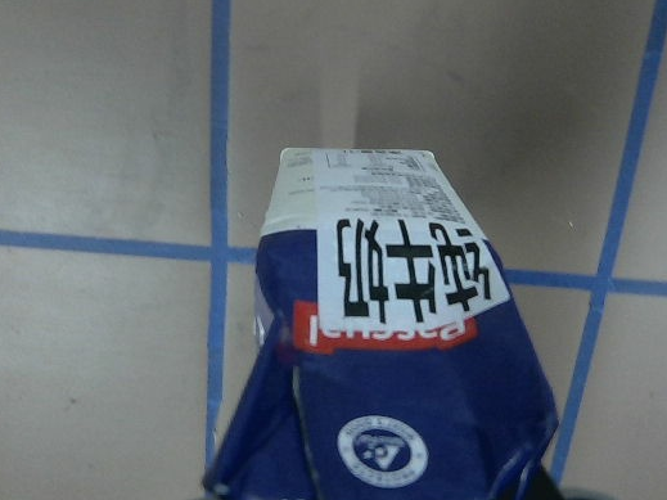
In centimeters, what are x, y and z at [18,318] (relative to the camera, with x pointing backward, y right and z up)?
(-37.5, -19.6, -4.2)

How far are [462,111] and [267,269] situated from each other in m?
0.206

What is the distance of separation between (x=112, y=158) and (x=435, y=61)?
0.619 ft

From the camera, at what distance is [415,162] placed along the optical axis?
239 millimetres

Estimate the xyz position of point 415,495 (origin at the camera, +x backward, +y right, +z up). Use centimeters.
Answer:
(-11.1, 1.5, -4.5)

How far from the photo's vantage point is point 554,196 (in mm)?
347

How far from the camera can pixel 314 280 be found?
159 mm

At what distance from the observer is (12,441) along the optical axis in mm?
405

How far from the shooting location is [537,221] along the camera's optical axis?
0.352 metres

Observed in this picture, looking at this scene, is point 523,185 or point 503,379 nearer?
point 503,379

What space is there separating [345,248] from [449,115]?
0.189m

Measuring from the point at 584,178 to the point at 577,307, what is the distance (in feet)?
0.271

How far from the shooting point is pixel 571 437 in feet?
1.323

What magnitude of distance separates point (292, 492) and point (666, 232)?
32.2cm

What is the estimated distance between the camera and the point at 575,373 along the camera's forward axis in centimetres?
38.6

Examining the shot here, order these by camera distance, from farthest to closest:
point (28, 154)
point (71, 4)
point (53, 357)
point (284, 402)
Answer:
point (53, 357) > point (28, 154) > point (71, 4) > point (284, 402)

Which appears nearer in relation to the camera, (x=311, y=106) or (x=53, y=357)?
(x=311, y=106)

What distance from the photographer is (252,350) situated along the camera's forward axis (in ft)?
1.254

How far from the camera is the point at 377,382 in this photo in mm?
132

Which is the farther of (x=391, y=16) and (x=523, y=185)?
(x=523, y=185)

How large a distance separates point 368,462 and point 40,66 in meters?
0.301

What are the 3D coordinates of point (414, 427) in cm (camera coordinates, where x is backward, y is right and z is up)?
(-12.1, 1.6, -3.6)

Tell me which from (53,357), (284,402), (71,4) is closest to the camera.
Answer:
(284,402)
